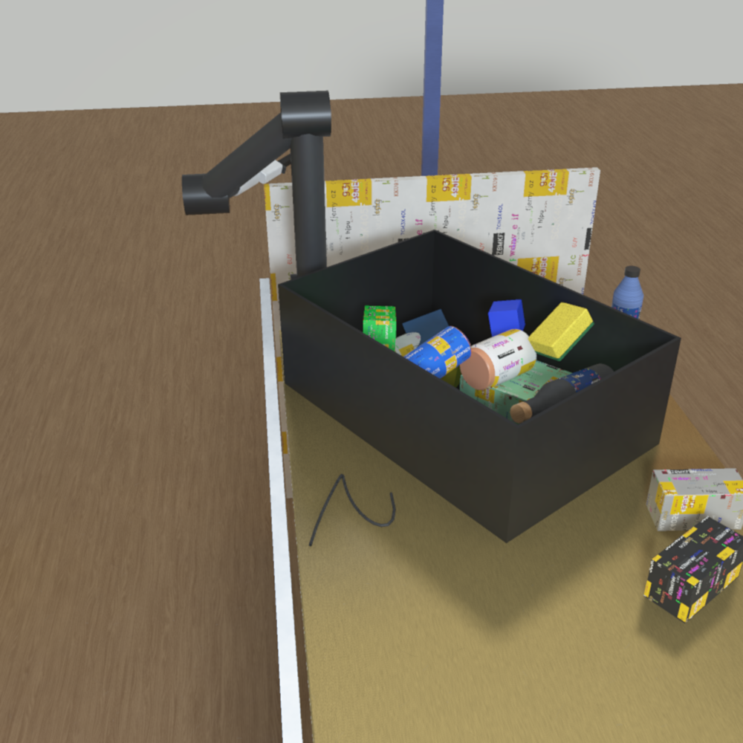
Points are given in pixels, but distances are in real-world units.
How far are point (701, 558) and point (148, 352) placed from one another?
7.376ft

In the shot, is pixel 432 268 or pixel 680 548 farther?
pixel 432 268

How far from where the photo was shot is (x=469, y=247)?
179.7 centimetres

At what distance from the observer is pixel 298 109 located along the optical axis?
158.3 centimetres

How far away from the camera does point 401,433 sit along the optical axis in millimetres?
1502

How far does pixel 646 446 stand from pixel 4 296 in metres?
2.73

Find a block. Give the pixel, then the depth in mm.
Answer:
(506, 316), 1621 mm

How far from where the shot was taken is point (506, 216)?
2.07m

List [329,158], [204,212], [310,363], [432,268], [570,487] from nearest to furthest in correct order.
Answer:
[570,487], [310,363], [204,212], [432,268], [329,158]

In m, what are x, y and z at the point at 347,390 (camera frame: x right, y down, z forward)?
(-0.043, 0.034, 1.592)

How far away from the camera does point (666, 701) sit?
1.13m

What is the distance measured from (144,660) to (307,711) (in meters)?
0.39

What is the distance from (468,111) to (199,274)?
8.739ft

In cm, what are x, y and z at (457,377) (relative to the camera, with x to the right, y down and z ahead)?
(16.6, 1.2, 172.0)

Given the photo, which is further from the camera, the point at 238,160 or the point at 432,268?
the point at 432,268

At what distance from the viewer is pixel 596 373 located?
59.13 inches

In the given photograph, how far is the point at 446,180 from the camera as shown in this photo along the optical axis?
78.80 inches

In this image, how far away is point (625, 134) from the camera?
5.16m

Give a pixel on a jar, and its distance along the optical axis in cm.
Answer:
[498,359], 153.5 cm
